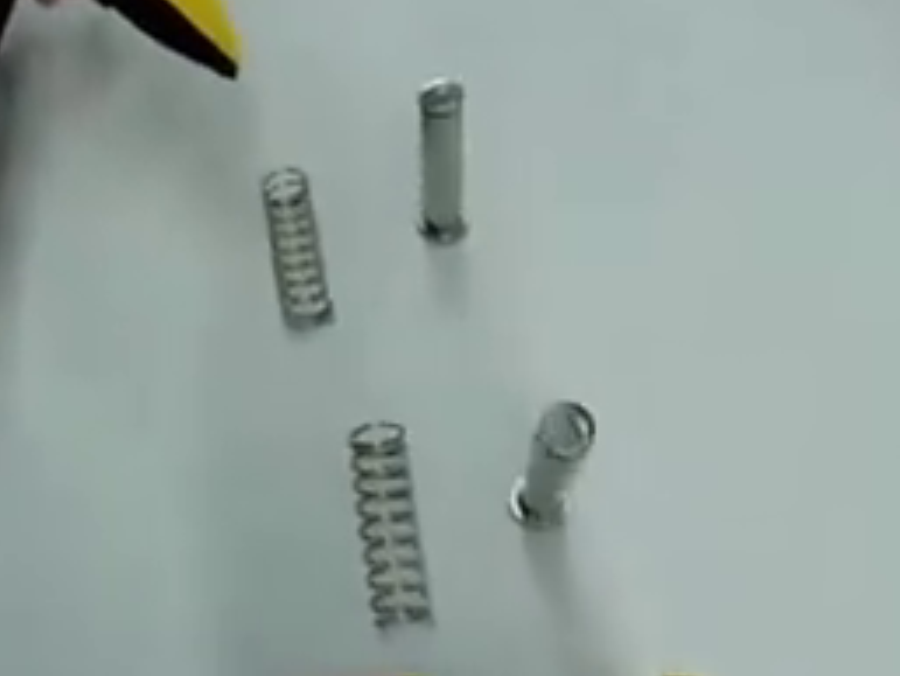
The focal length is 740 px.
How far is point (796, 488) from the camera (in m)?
0.204
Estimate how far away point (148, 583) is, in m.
0.179
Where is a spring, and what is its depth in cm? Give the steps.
Position in the image: (390, 534)
Edge pixels: (374, 424), (402, 622)
Size in pixels = √((402 − 374)² + (622 − 424)²) = 200 px
Physical size ≈ 5.5 cm
Distance = focal length × physical size ÷ size in pixels = 740 × 5.5 ÷ 200 = 20.4 cm
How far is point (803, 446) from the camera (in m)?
0.210
